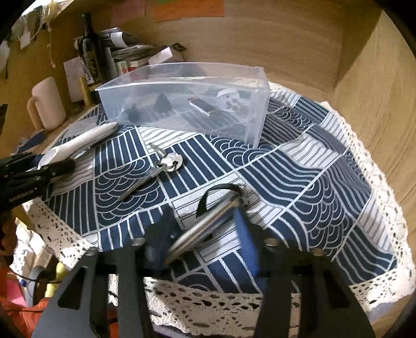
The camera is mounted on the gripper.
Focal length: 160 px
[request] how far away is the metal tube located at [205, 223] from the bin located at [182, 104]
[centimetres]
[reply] 14.4 cm
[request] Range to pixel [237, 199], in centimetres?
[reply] 12.0 cm
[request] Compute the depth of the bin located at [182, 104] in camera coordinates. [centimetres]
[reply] 18.3 cm
